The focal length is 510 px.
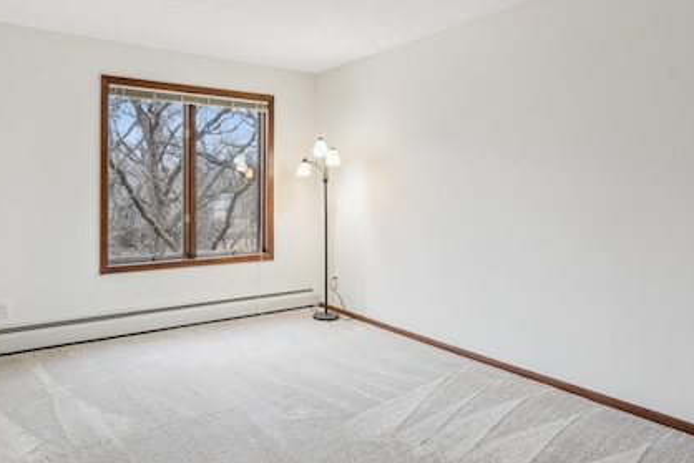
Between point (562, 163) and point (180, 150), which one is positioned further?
point (180, 150)

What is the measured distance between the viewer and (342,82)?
16.4 ft

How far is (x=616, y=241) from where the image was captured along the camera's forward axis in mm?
3129

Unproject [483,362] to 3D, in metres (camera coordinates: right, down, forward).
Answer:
(0.96, 0.93, 3.86)

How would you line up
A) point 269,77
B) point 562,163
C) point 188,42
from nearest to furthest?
point 562,163 < point 188,42 < point 269,77

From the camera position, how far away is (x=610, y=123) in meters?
3.10

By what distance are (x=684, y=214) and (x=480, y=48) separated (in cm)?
171

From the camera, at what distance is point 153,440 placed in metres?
2.57

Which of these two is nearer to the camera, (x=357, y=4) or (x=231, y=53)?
(x=357, y=4)

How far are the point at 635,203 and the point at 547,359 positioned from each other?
1.14 meters

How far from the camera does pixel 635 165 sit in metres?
3.02

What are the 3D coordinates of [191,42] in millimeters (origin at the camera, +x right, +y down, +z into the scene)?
(-1310, -1592, 4116)

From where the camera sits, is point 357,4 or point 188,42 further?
point 188,42

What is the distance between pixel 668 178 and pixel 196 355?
10.5ft

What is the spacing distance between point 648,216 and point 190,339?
332 centimetres

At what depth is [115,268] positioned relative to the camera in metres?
4.18

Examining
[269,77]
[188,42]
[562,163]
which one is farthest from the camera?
[269,77]

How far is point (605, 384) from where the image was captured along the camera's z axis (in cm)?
324

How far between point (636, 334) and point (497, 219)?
108 cm

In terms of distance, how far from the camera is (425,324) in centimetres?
432

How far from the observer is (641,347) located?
307 cm

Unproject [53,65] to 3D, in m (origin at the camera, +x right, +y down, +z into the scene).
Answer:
(-2.30, -1.30, 3.76)

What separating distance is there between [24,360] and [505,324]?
342cm
